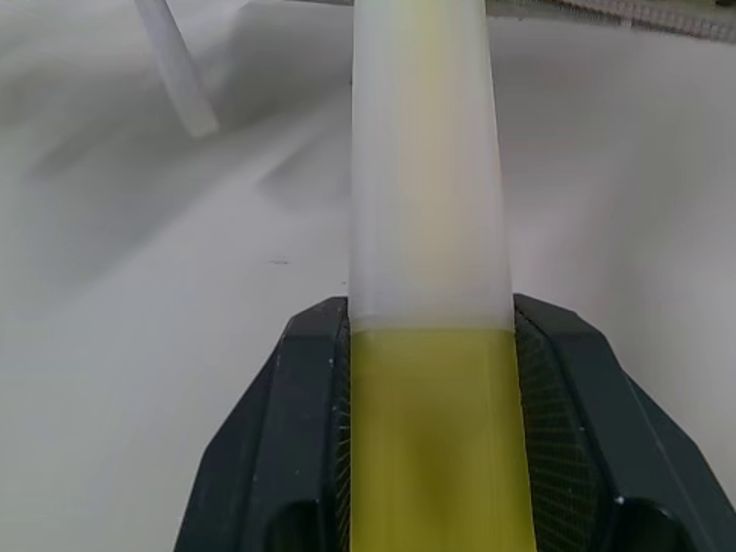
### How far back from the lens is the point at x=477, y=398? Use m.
~0.082 m

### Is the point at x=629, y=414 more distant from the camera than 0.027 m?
yes

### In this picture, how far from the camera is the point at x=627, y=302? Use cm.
~15.4 cm

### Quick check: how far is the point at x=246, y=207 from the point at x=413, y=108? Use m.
~0.102 m

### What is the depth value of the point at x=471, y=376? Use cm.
~8.3 cm

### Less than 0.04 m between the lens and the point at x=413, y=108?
no

